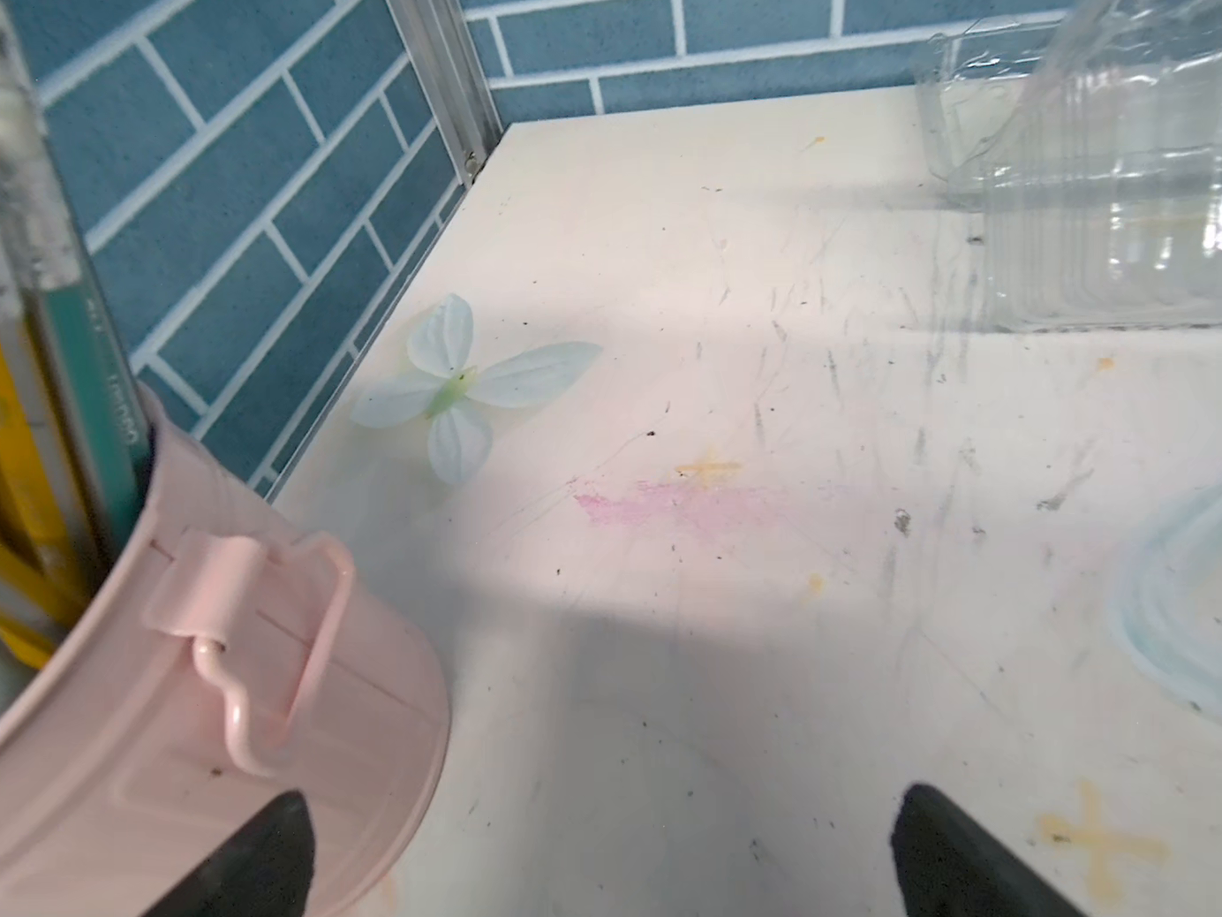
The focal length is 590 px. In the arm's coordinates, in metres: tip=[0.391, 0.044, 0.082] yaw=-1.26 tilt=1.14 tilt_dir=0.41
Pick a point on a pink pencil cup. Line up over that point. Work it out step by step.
Pink pencil cup: at (143, 719)
Spot straight below the gripper: (664, 847)
Offset right in the picture ~ -0.069 m
Offset up in the picture ~ 0.007 m
Picture right, in the arm's axes = (cos(yaw), sin(yaw)) = (cos(-1.26), sin(-1.26)) = (0.306, -0.952)
Picture up, in the arm's axes = (-sin(yaw), cos(yaw)) = (0.952, 0.306)
Move = offset right * picture right + offset up * picture up = -0.069 * (0.306, -0.952) + 0.007 * (0.952, 0.306) = (-0.014, 0.068) m
New position = tip + move = (0.391, 0.044) + (-0.014, 0.068) = (0.377, 0.112) m
Distance to move = sqrt((-0.014)**2 + 0.068**2) = 0.069 m
Already lined up (within 0.02 m)? 0.069 >= 0.02, so no
